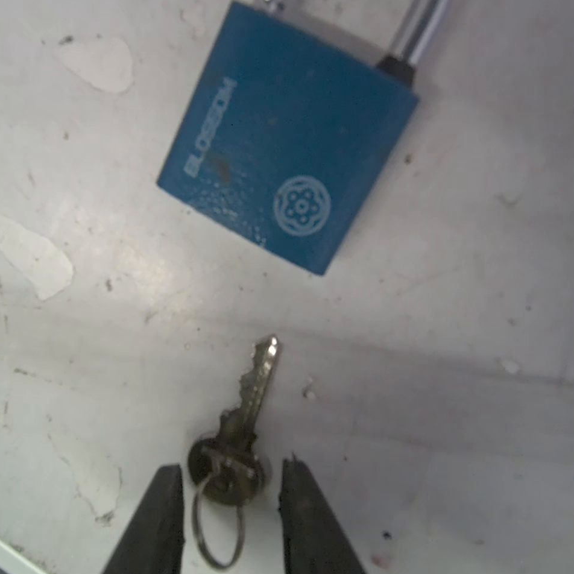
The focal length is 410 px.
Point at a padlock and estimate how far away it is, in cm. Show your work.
Pixel: (297, 117)
Edges: (227, 13), (414, 107)
Size in pixels = √((414 - 227)² + (107 - 13)²) = 209 px
Actual size ≈ 3.6 cm
Distance from the camera = focal length · actual size / size in pixels = 410 · 3.6 / 209 = 7.1 cm
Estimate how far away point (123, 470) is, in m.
0.108
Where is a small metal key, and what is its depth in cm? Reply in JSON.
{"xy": [229, 473], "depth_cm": 9.8}
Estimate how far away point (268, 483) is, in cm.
10.1
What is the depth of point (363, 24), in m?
0.079
